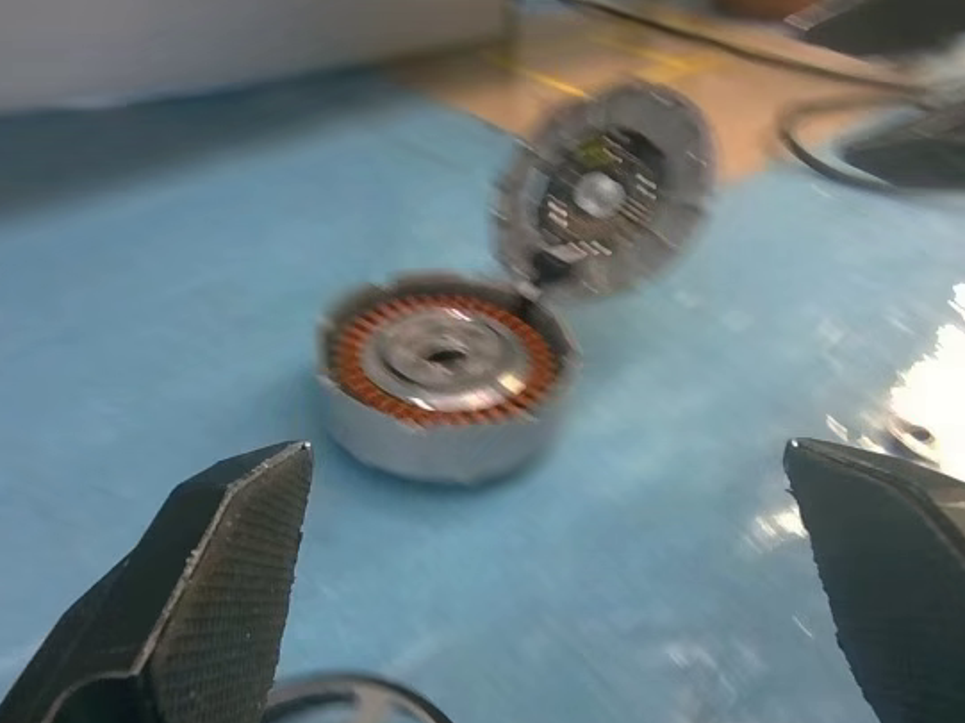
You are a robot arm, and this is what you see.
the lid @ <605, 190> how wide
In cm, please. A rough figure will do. 9 centimetres
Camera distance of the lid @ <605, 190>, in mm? 264 millimetres
